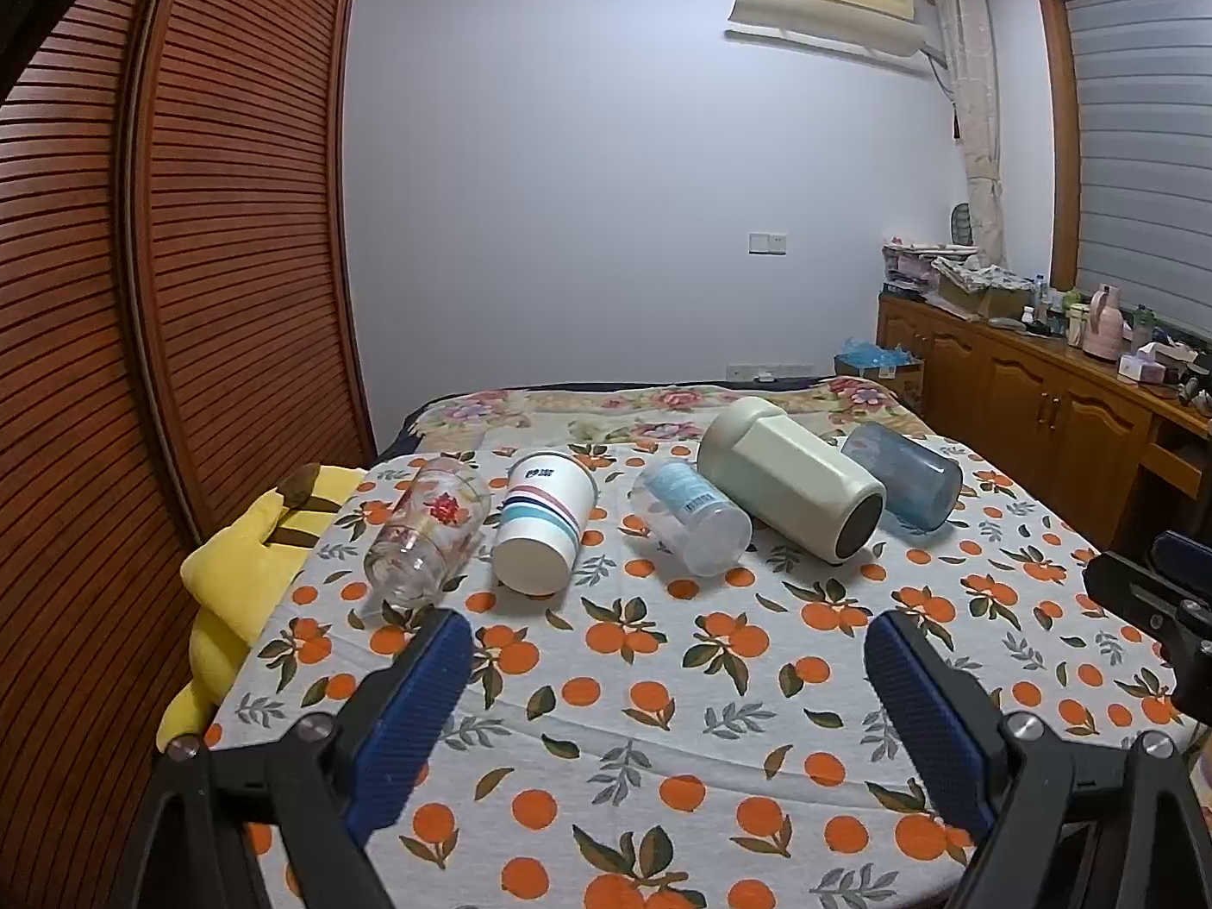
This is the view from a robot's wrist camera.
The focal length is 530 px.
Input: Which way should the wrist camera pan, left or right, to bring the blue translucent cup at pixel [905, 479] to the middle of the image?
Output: Right
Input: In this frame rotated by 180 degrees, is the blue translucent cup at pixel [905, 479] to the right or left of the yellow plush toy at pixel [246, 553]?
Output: Left
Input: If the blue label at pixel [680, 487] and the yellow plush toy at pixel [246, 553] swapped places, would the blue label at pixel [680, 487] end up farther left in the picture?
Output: Yes
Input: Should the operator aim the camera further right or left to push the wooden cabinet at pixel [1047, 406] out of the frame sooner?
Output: Left
